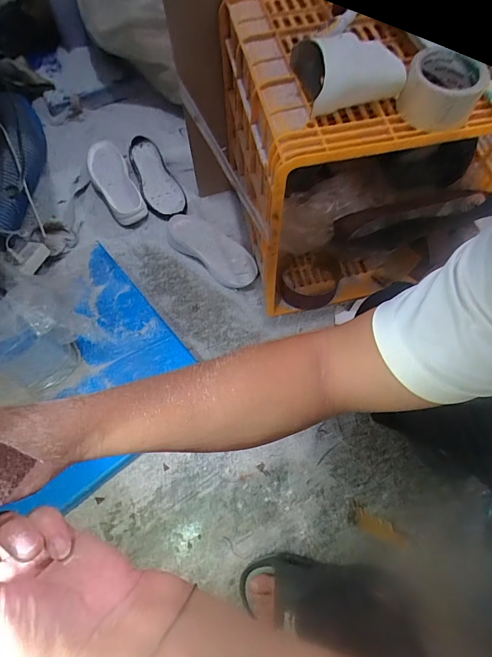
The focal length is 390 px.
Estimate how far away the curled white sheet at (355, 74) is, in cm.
52.0
